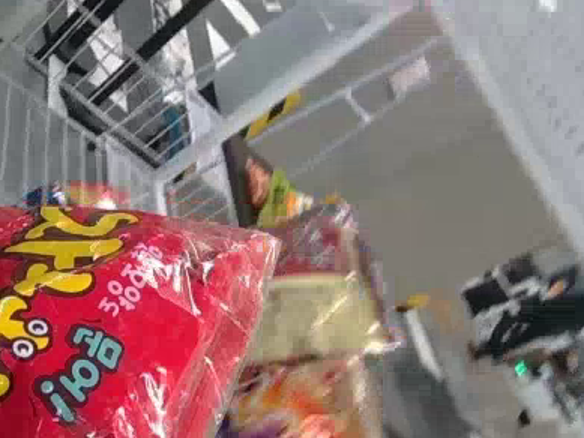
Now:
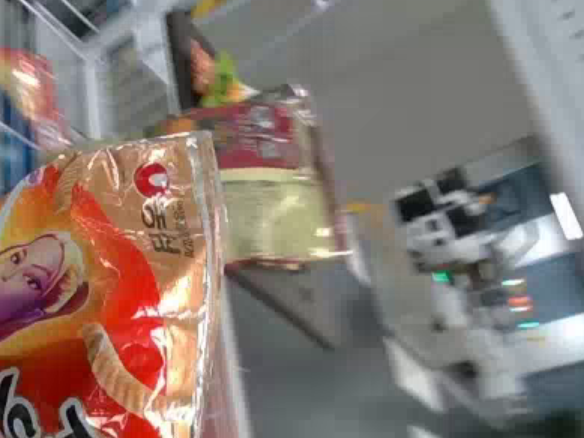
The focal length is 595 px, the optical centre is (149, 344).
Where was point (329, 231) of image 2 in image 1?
[378, 328]
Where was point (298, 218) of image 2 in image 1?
[348, 317]
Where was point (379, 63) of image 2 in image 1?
[429, 167]
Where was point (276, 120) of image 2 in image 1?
[325, 231]
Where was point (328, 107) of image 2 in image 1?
[382, 209]
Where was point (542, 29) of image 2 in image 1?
[549, 148]
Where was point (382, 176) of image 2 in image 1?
[443, 270]
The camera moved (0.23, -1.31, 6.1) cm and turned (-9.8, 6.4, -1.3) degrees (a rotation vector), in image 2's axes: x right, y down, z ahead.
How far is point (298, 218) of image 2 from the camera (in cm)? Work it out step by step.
Match in image 1: (348, 317)
Lens distortion: small
Corrected for the turn = (348, 317) rotated by (9.8, -6.4, 1.3) degrees = (282, 219)
Parallax in x = 282 − 298 = -16 px
Pixels from centre = 282 − 149 = 133 px
Depth = (focal length × move right − pixels from centre × move ahead) ÷ parallax = (595 × 0.23 − 133 × 6.1) ÷ (-16) = (136.85 − 811.3) ÷ (-16) = -674.45 ÷ (-16) = 42.2 cm
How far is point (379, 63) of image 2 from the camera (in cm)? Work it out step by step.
Match in image 1: (429, 167)
Lens distortion: small
Corrected for the turn = (429, 167) rotated by (9.8, -6.4, 1.3) degrees = (372, 67)
Parallax in x = 372 − 379 = -7 px, too small to triangulate
Estimated depth ≈ 182.1 cm
